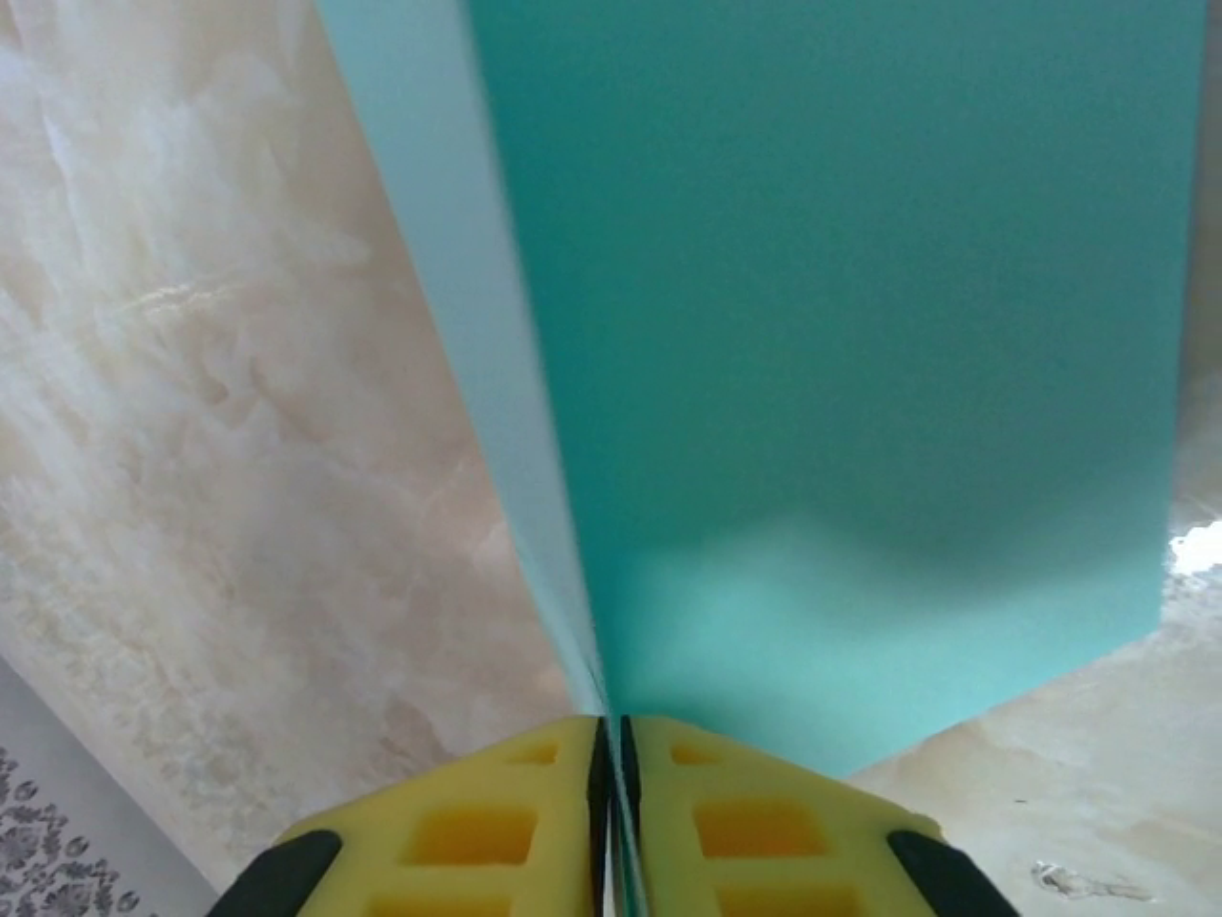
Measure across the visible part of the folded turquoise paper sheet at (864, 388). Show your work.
Real span ≈ 9.4 cm
Edge pixels: (463, 388), (1175, 388)
Span in the image = 1175 - 463 = 712 px
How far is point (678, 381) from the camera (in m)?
0.09
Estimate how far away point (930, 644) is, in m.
0.10
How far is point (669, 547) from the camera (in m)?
0.11
